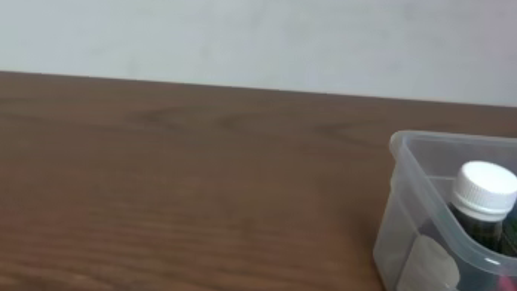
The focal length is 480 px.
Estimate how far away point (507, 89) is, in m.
0.615
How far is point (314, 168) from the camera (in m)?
0.465
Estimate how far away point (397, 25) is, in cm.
56.9
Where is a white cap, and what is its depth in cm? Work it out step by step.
Location: (486, 189)
Endpoints: (457, 180), (514, 203)
Span in pixels = sqrt((514 - 457)^2 + (203 - 180)^2) = 61 px
Physical span ≈ 3.1 cm
Depth = focal length * physical span / span in pixels = 480 * 3.1 / 61 = 24.4 cm
